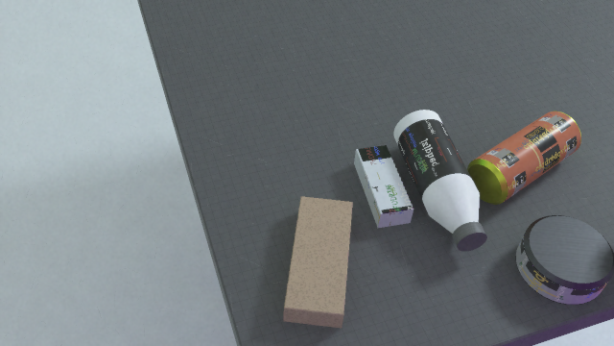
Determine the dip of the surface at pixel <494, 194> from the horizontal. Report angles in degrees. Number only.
90
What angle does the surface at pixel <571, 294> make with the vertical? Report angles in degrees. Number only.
0
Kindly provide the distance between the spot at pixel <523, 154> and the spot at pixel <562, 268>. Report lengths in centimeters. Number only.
13.0
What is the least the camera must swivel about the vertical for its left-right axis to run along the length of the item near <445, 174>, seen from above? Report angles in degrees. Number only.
77
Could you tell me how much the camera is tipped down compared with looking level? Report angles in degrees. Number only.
48
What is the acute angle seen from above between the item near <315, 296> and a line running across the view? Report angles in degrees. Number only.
84
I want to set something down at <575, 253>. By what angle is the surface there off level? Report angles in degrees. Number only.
0
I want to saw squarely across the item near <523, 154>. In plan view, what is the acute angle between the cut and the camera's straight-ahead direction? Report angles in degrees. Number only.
38
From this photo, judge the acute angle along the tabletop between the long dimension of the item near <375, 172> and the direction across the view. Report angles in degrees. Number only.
77
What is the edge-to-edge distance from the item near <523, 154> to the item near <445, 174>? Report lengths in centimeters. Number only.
0.5
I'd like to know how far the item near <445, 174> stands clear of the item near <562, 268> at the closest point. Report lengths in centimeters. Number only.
3.4
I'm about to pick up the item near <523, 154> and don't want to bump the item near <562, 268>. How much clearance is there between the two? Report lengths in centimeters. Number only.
3.8
